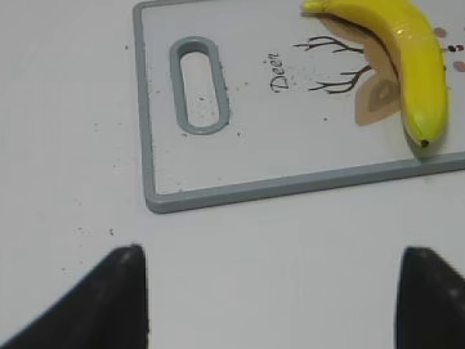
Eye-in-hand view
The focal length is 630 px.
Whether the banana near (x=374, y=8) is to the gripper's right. Yes
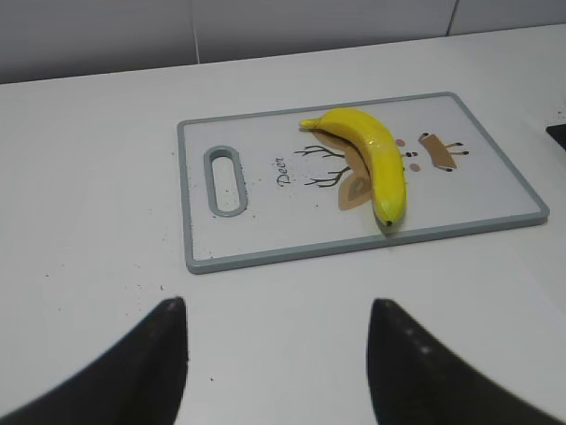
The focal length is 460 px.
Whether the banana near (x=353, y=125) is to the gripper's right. Yes
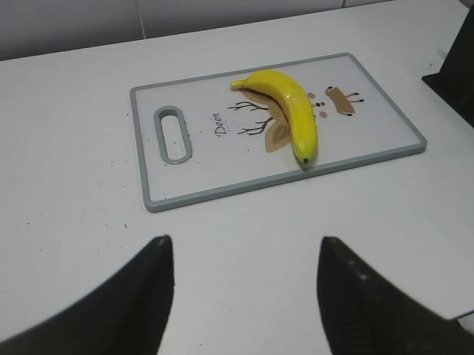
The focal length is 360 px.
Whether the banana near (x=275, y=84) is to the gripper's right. Yes
